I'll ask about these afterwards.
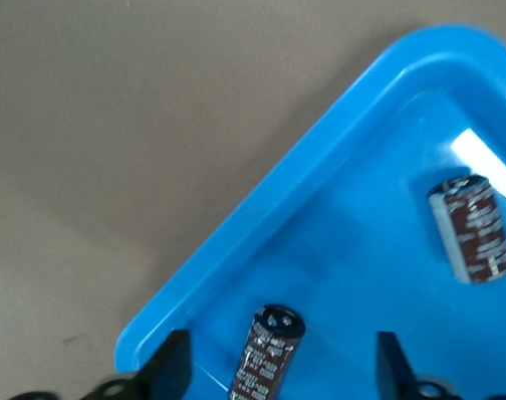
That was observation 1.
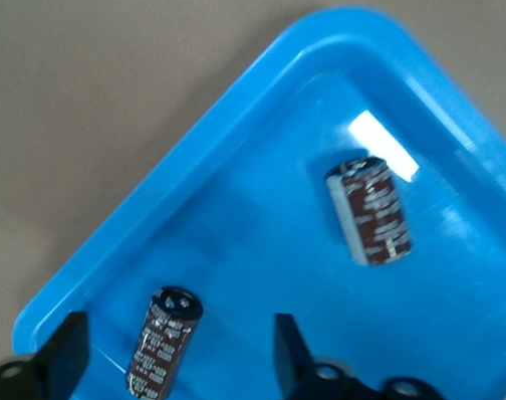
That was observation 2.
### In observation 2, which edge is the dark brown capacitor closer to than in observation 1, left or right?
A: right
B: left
B

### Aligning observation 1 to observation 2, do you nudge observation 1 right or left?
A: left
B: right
A

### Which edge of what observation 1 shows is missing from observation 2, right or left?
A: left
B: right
A

